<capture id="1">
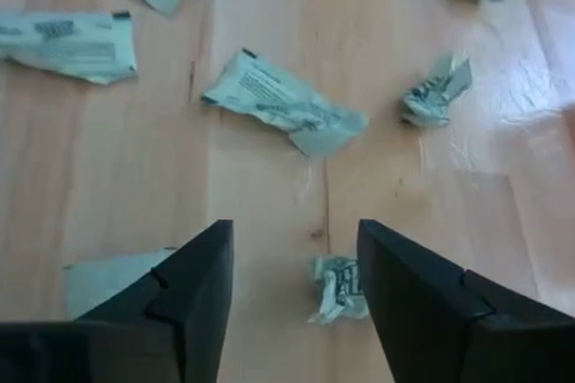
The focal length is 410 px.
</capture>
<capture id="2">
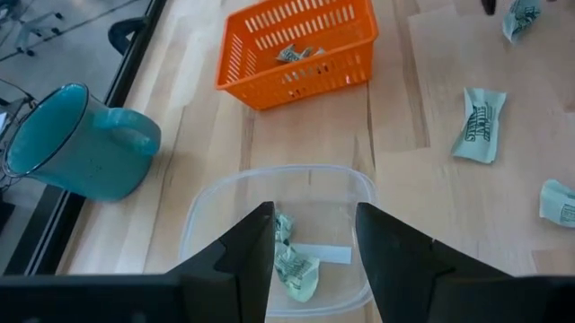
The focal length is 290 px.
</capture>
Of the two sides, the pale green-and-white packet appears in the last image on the right.
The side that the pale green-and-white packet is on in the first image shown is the left.
